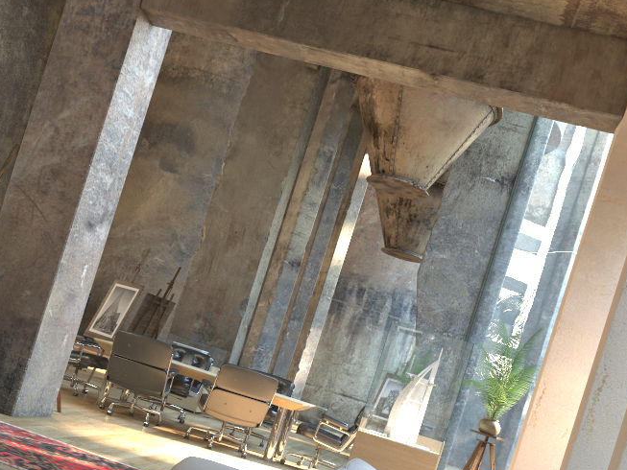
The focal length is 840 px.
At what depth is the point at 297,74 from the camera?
1398 centimetres

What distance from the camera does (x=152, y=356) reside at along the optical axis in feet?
27.4

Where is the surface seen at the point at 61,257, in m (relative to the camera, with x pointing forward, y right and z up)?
(6.45, -1.94, -0.17)

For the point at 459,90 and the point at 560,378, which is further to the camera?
the point at 459,90

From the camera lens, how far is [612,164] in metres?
6.13

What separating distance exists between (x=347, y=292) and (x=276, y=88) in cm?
692

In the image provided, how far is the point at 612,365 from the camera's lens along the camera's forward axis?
157 inches

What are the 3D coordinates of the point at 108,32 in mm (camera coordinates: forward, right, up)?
(6777, -1602, 1561)

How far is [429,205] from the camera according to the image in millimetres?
15164

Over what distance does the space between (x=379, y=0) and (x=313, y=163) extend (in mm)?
6215

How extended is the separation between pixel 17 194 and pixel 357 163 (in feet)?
37.7

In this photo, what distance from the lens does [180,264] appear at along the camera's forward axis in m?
20.6

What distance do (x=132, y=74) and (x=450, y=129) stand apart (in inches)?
193

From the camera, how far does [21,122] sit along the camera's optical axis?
70.7 ft

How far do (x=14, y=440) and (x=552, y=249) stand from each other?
4369 cm

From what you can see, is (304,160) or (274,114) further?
(274,114)

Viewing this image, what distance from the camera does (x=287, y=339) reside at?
1412 cm

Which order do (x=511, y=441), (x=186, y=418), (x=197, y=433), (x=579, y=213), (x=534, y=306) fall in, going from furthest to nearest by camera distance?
1. (x=534, y=306)
2. (x=579, y=213)
3. (x=511, y=441)
4. (x=186, y=418)
5. (x=197, y=433)

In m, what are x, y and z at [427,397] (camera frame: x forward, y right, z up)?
(32.81, 4.48, -6.34)

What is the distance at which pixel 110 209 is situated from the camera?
7.13 metres

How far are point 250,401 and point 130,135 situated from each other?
9.36ft

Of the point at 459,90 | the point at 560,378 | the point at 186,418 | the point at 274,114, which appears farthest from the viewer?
the point at 274,114

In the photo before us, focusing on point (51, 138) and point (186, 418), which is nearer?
point (51, 138)
